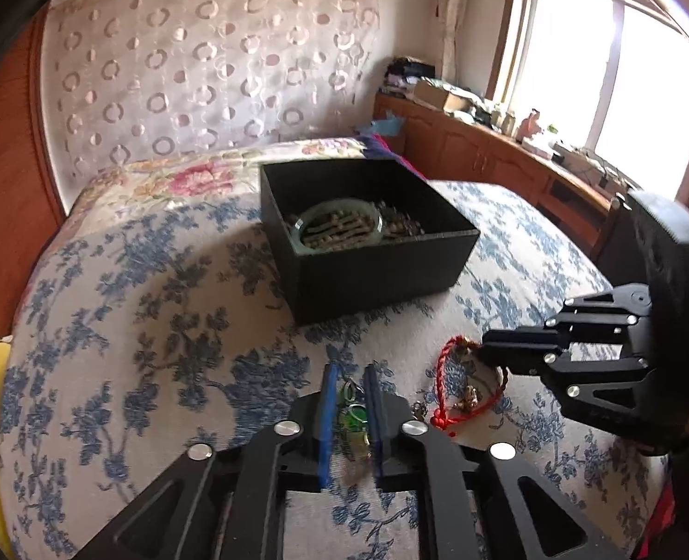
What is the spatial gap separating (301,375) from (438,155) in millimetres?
1759

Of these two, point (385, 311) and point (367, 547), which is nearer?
point (367, 547)

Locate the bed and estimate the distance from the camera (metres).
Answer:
(166, 288), 0.182 metres

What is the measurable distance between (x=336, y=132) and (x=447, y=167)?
949 millimetres

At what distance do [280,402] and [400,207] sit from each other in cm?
19.4

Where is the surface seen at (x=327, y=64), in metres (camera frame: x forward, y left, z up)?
(1.598, 0.128, 1.539)

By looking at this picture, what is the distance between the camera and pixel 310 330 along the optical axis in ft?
0.566

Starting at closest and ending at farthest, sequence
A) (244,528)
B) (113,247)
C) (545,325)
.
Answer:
(244,528)
(545,325)
(113,247)

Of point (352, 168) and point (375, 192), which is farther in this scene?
point (375, 192)

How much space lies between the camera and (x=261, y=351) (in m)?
0.157

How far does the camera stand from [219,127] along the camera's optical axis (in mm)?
1628

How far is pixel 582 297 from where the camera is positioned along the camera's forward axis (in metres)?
0.154

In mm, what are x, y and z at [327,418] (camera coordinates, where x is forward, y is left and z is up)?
(80, 5, -42)

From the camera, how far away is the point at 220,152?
1141 mm

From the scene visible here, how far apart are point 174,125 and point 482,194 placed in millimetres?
1949

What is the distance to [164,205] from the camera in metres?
0.785

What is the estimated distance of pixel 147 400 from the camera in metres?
0.122

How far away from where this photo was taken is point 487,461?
58 mm

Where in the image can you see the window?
(606,80)
